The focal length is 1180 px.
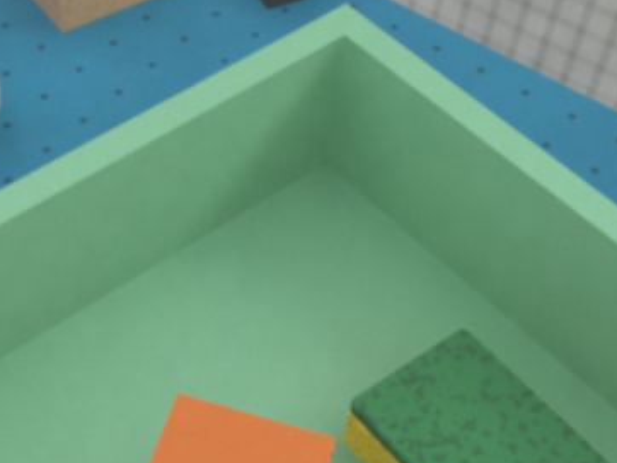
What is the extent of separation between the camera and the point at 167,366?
0.452m

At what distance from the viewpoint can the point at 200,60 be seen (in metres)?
0.573

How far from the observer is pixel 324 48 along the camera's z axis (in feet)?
1.553

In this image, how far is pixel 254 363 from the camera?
0.457m

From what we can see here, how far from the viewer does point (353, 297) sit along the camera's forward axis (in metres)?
0.483

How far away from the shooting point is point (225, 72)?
457 mm

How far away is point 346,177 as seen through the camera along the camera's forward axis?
0.524 metres

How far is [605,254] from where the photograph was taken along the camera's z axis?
0.424m

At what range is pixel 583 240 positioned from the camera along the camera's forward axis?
43.0cm
